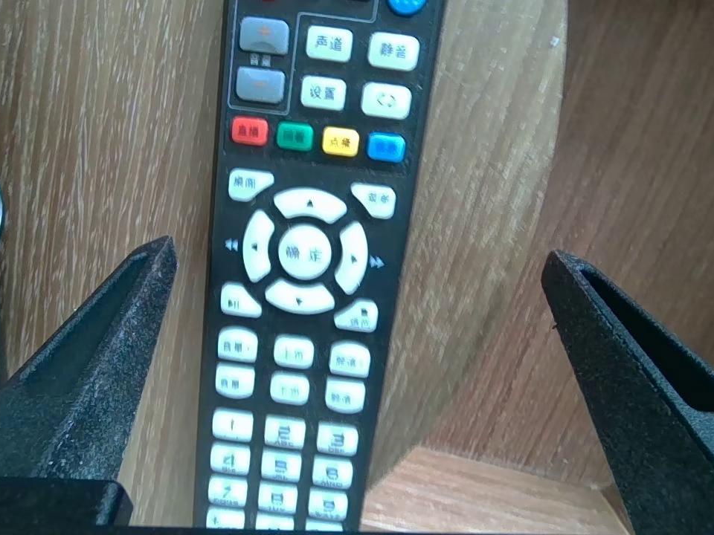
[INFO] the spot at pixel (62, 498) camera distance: 5.8 centimeters
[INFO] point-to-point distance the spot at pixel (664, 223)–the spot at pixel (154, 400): 24.0 centimeters
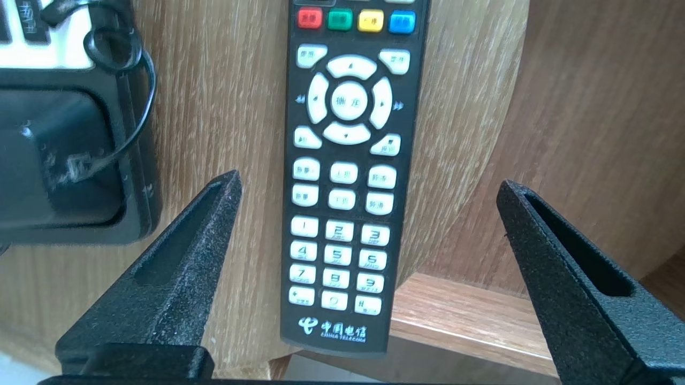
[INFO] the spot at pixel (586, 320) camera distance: 7.3 centimeters
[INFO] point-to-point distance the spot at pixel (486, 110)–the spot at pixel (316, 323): 11.6 centimeters
